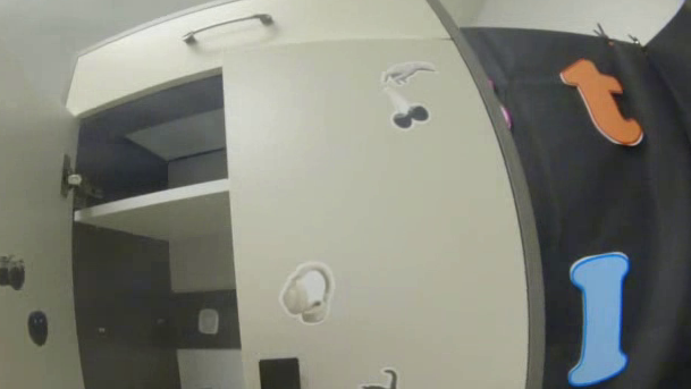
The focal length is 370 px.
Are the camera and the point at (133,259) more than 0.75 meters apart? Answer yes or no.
no
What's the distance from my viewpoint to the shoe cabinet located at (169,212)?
about 0.403 meters
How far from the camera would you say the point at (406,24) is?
about 0.380 meters
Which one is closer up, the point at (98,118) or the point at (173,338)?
the point at (98,118)
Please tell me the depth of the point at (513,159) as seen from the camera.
about 0.306 meters
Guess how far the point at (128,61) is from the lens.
about 0.401 meters
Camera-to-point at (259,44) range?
about 0.382 meters
